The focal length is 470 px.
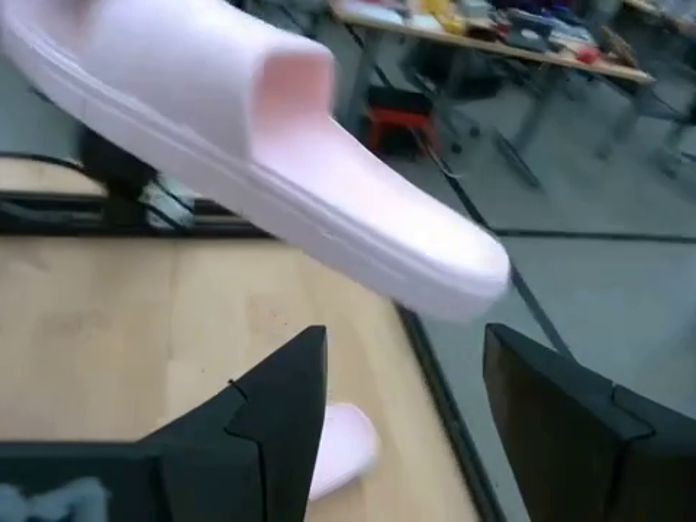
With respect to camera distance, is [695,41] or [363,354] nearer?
[363,354]

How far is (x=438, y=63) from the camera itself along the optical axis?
2802 mm

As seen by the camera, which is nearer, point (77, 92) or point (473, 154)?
point (77, 92)

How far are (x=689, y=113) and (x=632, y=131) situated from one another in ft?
2.384

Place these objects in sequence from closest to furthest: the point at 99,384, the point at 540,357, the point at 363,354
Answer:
the point at 540,357, the point at 99,384, the point at 363,354

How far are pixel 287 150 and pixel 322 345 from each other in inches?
4.77

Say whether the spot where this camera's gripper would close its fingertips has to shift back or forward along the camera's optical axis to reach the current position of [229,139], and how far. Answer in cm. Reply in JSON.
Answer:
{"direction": "forward", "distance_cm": 7.1}

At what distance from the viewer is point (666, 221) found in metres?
2.925

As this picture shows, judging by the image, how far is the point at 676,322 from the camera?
7.087 ft

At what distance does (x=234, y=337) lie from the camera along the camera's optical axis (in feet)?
1.896

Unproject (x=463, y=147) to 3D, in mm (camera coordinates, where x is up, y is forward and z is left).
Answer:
(761, 3125, -773)

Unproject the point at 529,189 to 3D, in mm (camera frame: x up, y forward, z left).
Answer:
(443, 2867, -1125)

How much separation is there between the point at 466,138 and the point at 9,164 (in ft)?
9.628

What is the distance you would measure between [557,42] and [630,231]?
117.0 cm

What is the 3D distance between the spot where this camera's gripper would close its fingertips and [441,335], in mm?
1721

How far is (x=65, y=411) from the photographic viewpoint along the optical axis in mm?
468

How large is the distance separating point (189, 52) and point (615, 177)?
372.0 centimetres

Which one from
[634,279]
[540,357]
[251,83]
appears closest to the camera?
[540,357]

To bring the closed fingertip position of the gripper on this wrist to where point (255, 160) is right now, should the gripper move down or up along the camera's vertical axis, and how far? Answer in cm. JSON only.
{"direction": "up", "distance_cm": 5.9}

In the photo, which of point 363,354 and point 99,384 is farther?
point 363,354

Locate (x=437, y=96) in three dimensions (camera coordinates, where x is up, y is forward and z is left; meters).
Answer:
(0.979, 2.782, -0.532)

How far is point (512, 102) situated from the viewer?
3.740 metres

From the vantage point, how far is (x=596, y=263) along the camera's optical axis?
2401 mm

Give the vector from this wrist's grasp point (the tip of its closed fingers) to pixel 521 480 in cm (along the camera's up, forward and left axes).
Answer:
(-2.1, -2.3, -1.9)

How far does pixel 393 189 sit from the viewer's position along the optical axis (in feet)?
0.684

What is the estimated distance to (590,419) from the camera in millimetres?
64

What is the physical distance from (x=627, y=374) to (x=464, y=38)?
1.658 metres
